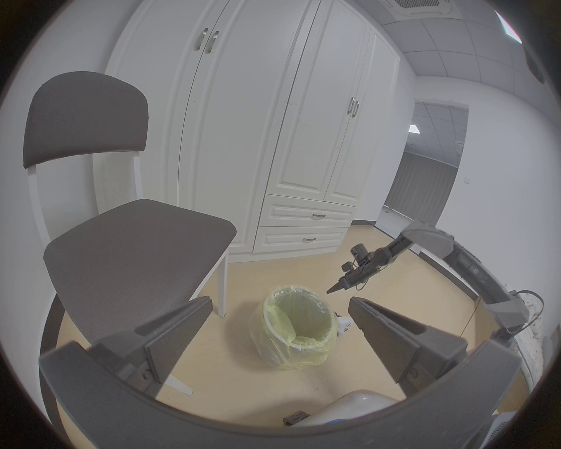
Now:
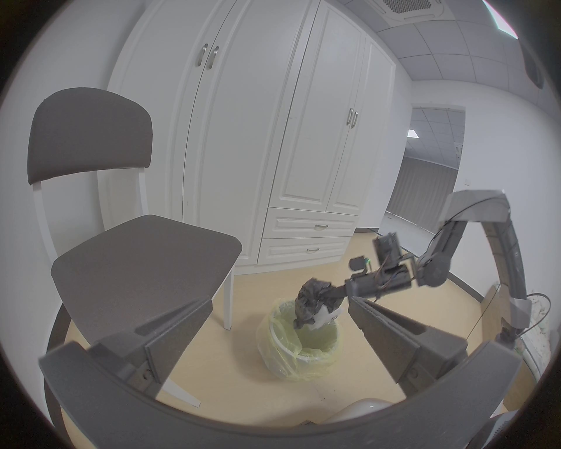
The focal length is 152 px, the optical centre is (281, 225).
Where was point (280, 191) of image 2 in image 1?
[278, 178]
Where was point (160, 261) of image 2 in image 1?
[152, 243]
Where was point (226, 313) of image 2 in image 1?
[220, 301]
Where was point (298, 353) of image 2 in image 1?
[292, 341]
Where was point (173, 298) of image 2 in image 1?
[163, 279]
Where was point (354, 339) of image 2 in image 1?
[348, 330]
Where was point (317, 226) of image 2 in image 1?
[314, 216]
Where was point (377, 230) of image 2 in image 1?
[374, 223]
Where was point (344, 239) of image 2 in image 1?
[340, 230]
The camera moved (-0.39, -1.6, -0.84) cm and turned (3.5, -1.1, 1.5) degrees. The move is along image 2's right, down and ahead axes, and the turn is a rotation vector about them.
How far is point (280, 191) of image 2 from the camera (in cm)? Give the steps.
Same point in image 1: (278, 178)
Lens distortion: small
Without the rotation = (278, 178) rotated by (-3.5, 1.1, -1.5) degrees = (280, 188)
Disparity in y = 188 - 191 = -3 px, too small to triangulate
Estimated depth ~ 75.7 cm
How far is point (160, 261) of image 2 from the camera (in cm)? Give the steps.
Same point in image 1: (152, 243)
Lens distortion: too large to triangulate
Estimated depth ~ 25.1 cm
